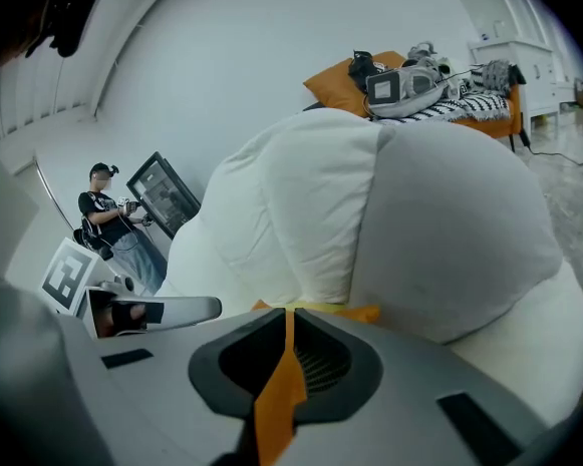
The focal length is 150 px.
Query: Point to the monitor, then give the depth in centimeters.
Result: column 166, row 196, 97.3 centimetres
Query: How far does the spot at pixel column 214, row 258 lie from the point of view of this shot?
Result: 37.3 centimetres or so.
Query: The spot at pixel column 389, row 188 and the spot at pixel column 356, row 141: distance?
Result: About 8.1 centimetres apart.
